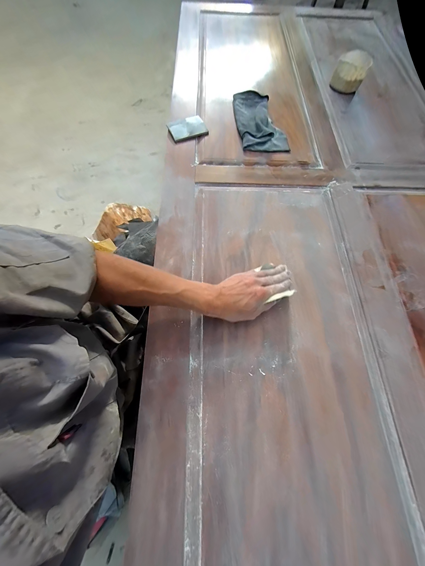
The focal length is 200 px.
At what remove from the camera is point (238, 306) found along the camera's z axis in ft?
1.124

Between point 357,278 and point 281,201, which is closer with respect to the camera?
point 357,278

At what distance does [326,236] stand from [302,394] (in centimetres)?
33.0

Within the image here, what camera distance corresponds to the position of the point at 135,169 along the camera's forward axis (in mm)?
1066

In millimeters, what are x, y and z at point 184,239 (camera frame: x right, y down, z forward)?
(-62, -96, 443)

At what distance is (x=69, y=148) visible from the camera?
3.640 ft

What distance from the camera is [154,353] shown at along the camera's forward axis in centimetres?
36.0

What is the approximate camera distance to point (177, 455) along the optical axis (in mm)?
313

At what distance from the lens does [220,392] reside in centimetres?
34.3

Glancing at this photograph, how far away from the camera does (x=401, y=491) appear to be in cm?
30.1

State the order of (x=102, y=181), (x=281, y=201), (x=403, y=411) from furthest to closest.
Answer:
(x=102, y=181), (x=281, y=201), (x=403, y=411)

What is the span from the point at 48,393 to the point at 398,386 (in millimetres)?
510

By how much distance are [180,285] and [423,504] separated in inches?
19.06

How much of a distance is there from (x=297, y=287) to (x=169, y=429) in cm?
33.9

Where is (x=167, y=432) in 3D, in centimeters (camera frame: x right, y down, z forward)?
(-7.2, 23.7, 32.3)

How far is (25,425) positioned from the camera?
0.173 meters

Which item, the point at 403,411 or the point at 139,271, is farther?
the point at 403,411

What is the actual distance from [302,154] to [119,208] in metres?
0.629

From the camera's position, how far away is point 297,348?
37.1 cm

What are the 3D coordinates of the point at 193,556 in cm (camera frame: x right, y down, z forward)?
(-2.6, 36.5, 27.2)

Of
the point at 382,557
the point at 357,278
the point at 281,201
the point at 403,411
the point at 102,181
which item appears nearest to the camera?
the point at 382,557

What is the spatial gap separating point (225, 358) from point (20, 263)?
307mm

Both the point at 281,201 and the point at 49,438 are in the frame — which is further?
the point at 281,201
